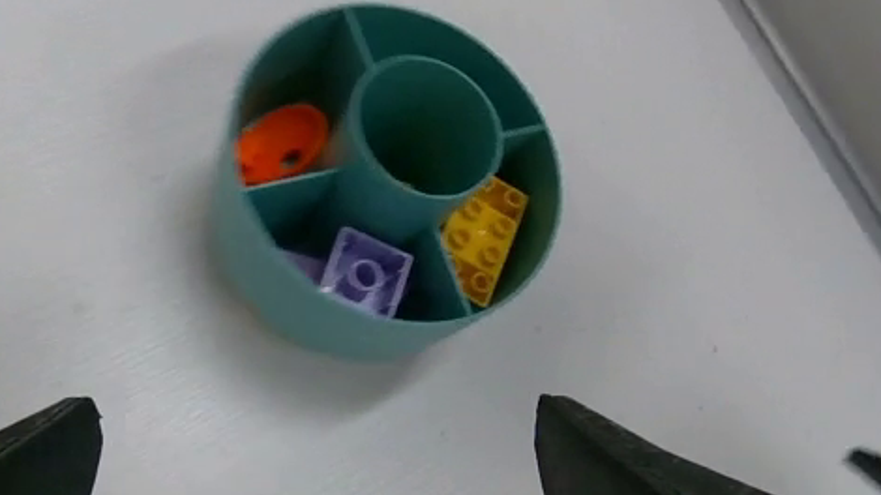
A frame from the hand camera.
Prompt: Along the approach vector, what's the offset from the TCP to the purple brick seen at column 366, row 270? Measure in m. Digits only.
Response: 0.139

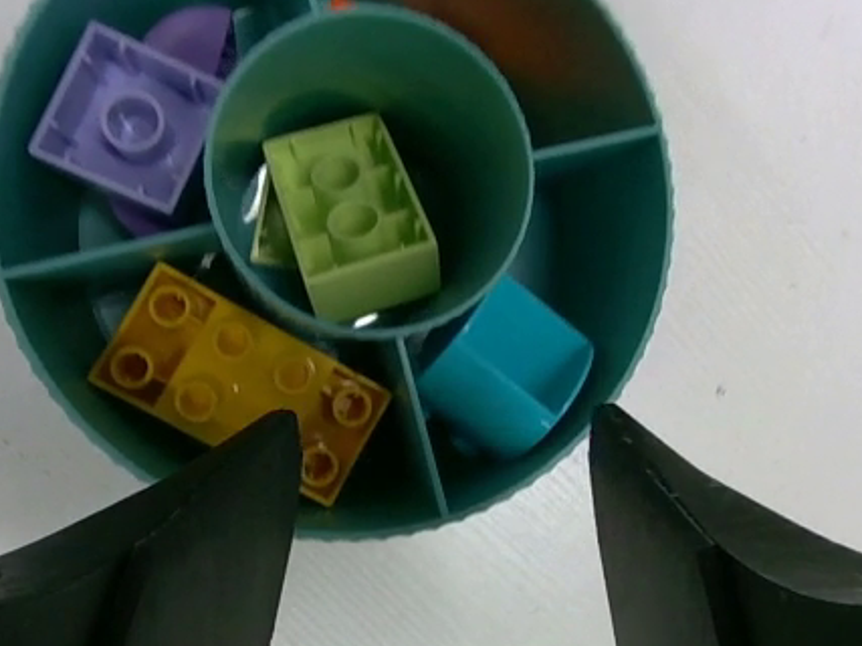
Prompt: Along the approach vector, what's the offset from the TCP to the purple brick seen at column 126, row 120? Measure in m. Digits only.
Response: 0.066

